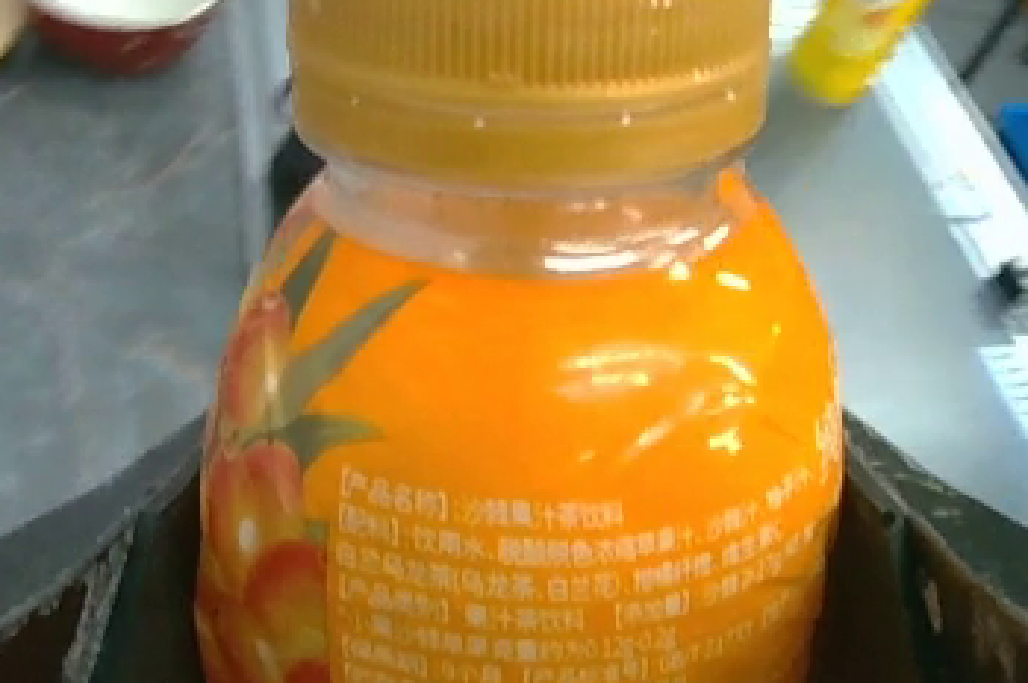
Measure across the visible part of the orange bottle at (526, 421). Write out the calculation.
Actual size ≈ 5.6 cm
Edges: (212, 408), (839, 434)
Size in the image = √((839 - 212)² + (434 - 408)²) = 628 px
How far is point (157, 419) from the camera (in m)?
0.532
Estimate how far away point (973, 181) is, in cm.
87.6
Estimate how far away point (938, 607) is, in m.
0.091
